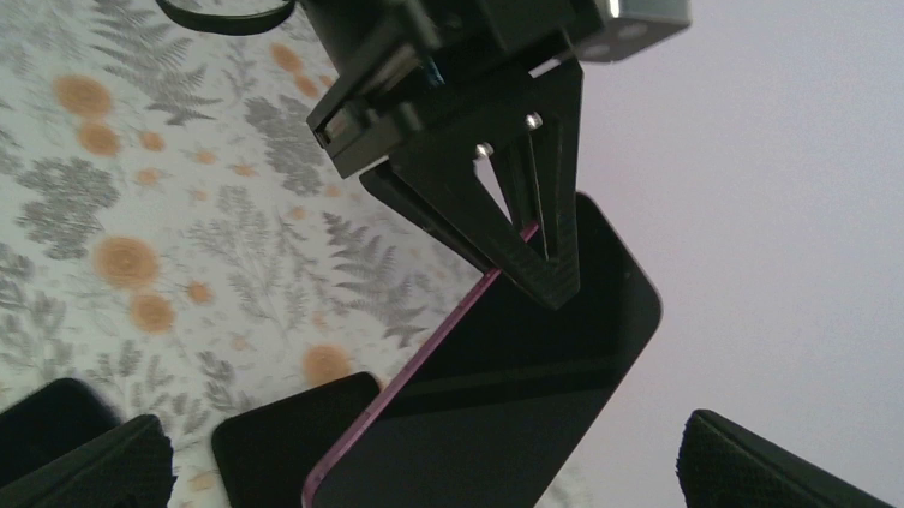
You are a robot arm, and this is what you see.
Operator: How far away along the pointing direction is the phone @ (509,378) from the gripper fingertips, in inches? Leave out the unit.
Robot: 2.8
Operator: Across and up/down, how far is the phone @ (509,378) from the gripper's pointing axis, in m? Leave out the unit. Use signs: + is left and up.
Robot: (-0.027, -0.040)
